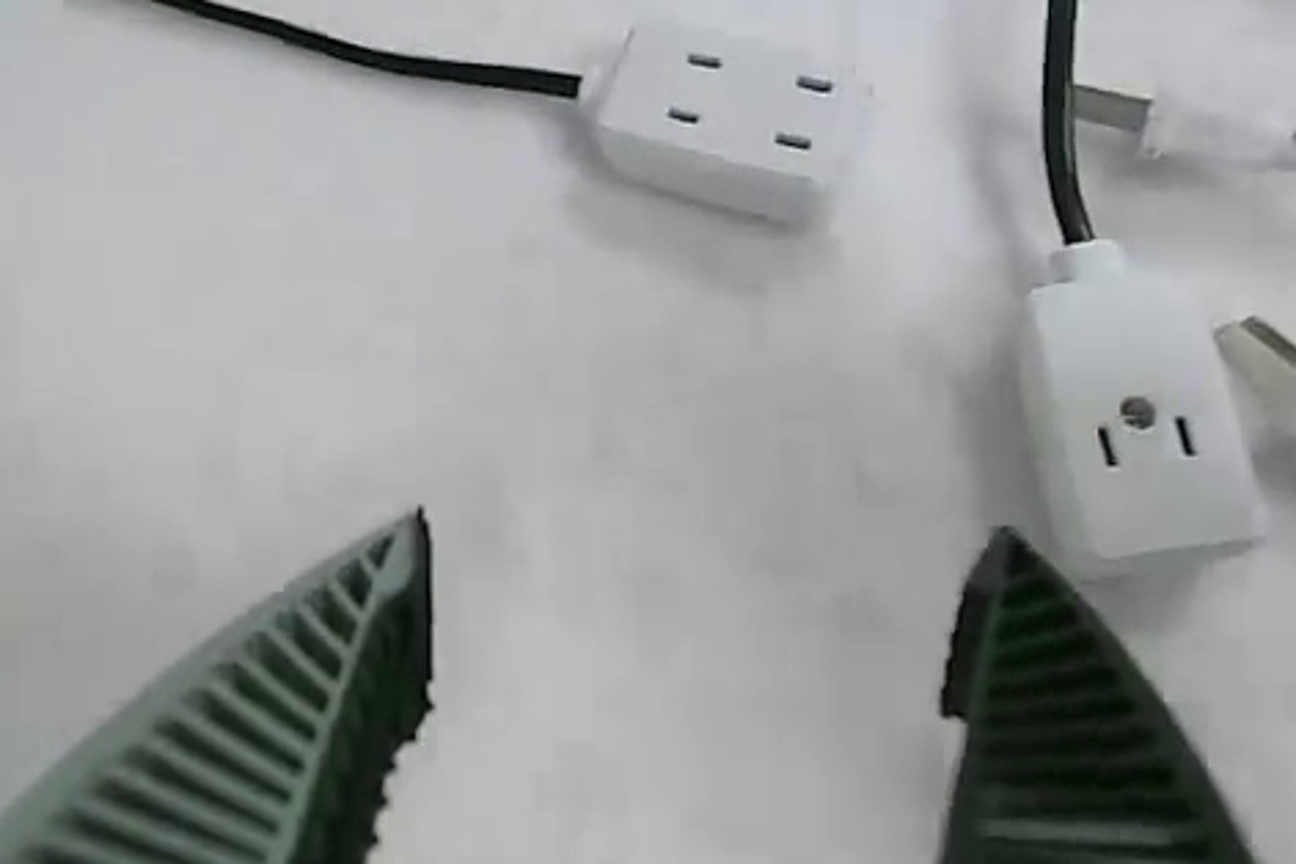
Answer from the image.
Along its longest axis, the plug @ <1148, 480> measures 53 millimeters.
Measured from the camera, the plug @ <1148, 480> is 199 millimeters away.
